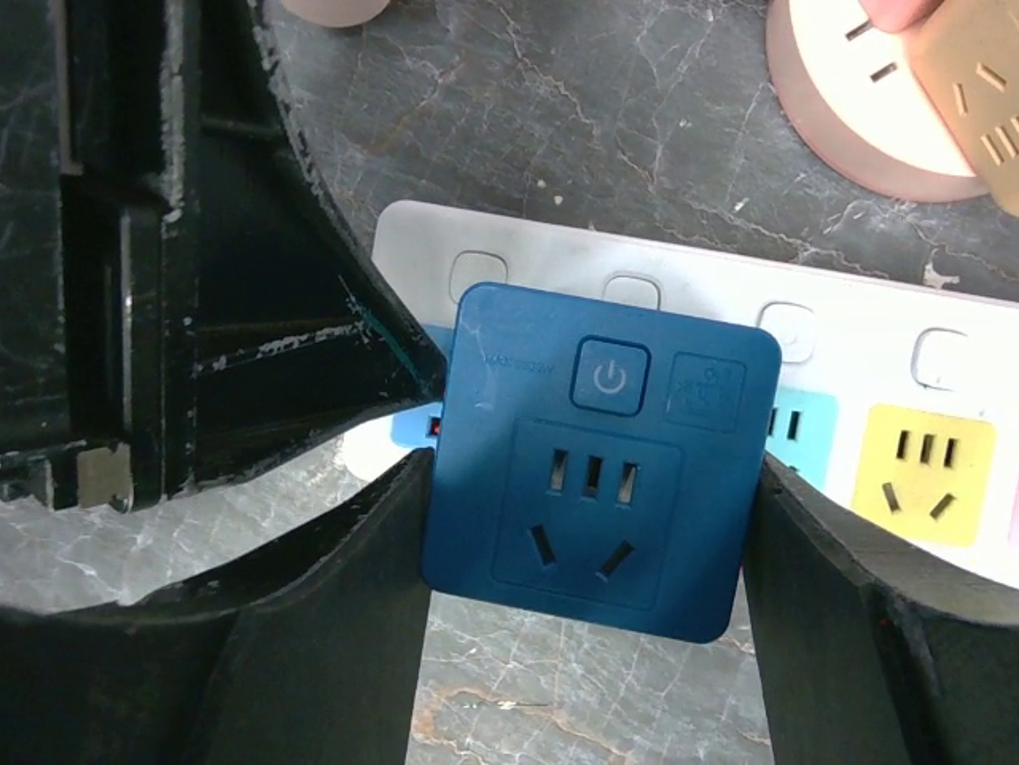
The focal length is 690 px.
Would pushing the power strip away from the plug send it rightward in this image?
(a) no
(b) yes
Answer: b
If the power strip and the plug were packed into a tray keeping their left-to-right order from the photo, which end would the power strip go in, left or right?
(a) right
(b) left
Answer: a
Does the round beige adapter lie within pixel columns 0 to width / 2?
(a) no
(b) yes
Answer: a
